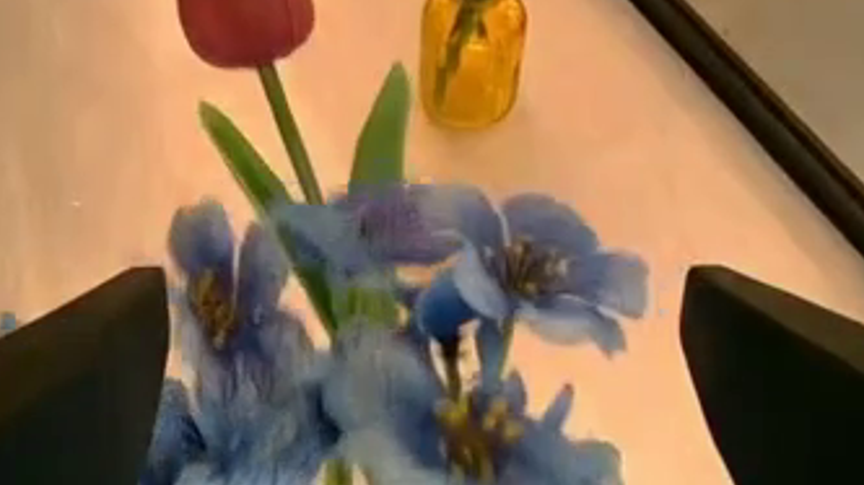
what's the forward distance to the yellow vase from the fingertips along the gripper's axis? 402 mm
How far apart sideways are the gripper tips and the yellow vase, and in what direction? right 65 mm
